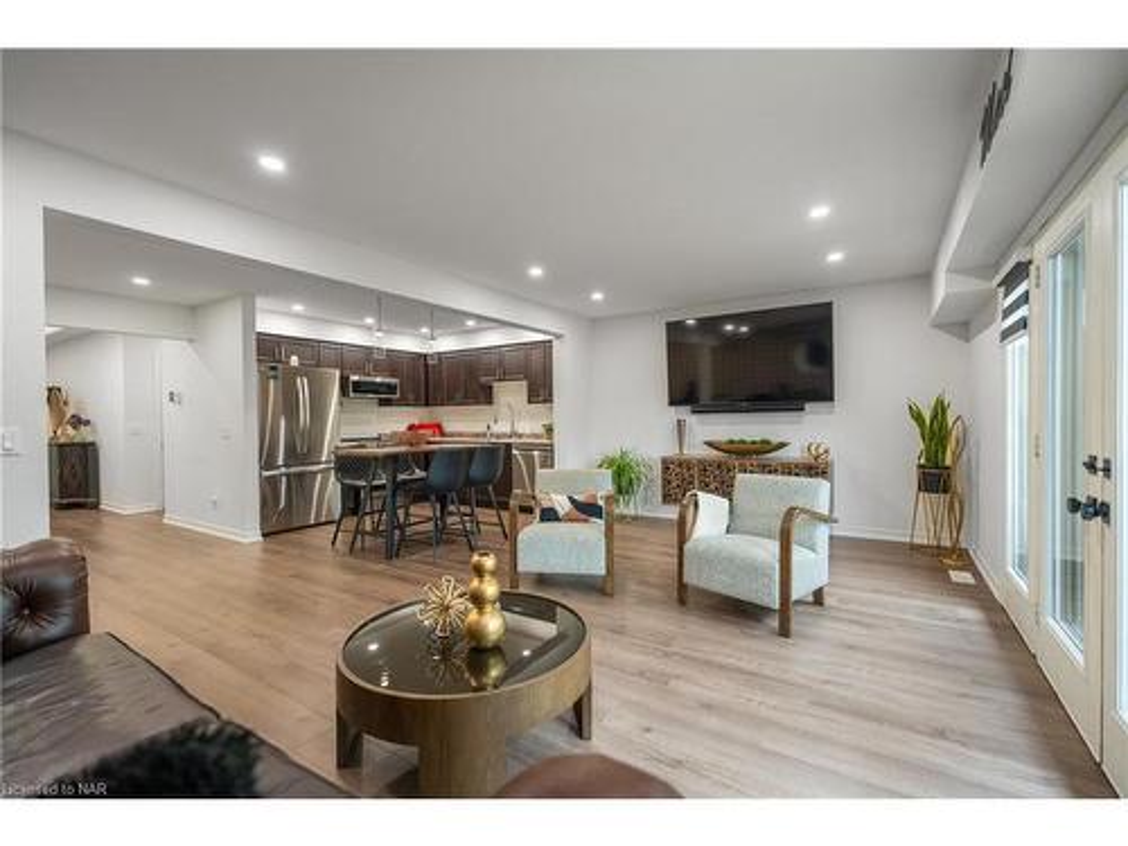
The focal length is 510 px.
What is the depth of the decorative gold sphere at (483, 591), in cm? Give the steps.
Edges: (467, 593), (500, 593)
True size ≈ 11.6 cm
Size in pixels = 500 - 467 = 33 px
Depth = focal length * true size / size in pixels = 510 * 11.6 / 33 = 179.3 cm
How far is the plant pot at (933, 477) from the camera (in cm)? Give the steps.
Edges: (917, 479), (950, 479)
True size ≈ 26.6 cm
Size in pixels = 950 - 917 = 33 px
Depth = focal length * true size / size in pixels = 510 * 26.6 / 33 = 411.1 cm
